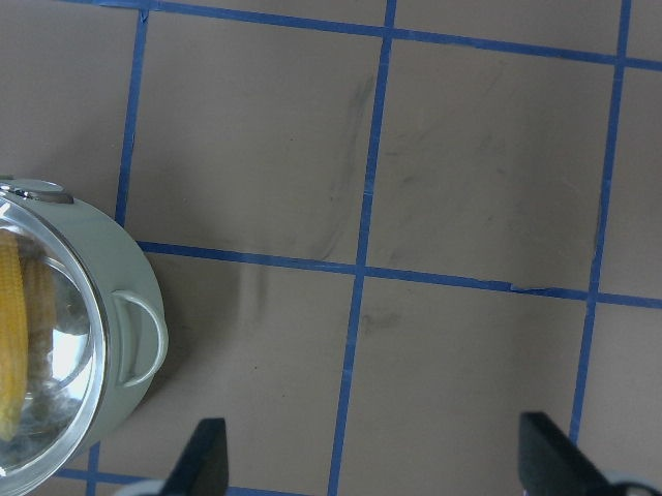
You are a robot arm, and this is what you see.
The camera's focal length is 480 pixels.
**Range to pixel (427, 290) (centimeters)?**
48.4 centimeters.

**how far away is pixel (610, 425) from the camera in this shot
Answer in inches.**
19.3 inches.

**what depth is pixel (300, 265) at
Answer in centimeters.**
48.2 centimeters.

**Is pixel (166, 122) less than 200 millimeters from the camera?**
No.

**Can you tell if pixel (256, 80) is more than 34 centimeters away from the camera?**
Yes.

